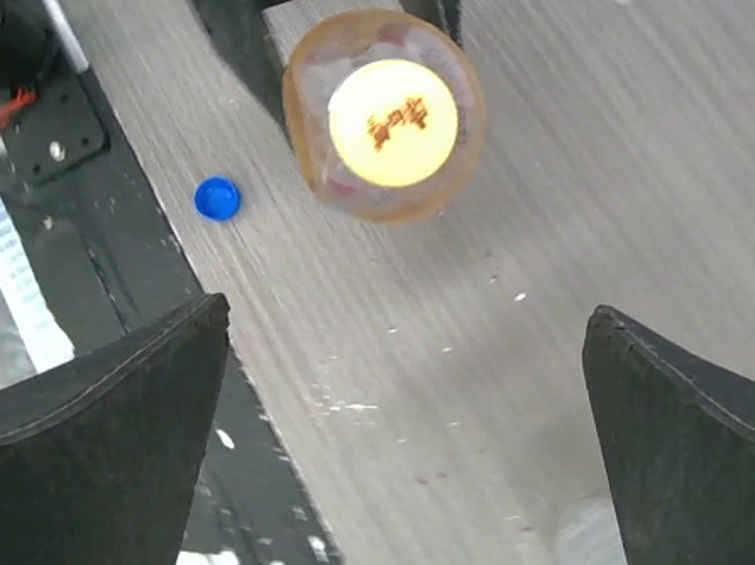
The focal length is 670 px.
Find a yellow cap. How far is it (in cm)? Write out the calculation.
Position in the image: (395, 122)
Endpoints: (329, 123), (457, 123)
Size in pixels = 457 - 329 = 128 px
True size ~ 3.0 cm
Depth = focal length * true size / size in pixels = 670 * 3.0 / 128 = 15.7 cm
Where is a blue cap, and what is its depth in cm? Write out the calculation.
Position in the image: (217, 200)
Endpoints: (195, 198), (241, 198)
Size in pixels = 241 - 195 = 46 px
True size ~ 3.3 cm
Depth = focal length * true size / size in pixels = 670 * 3.3 / 46 = 48.1 cm
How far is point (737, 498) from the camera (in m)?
0.078
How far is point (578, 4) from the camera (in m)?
0.496
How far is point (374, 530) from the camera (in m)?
0.431
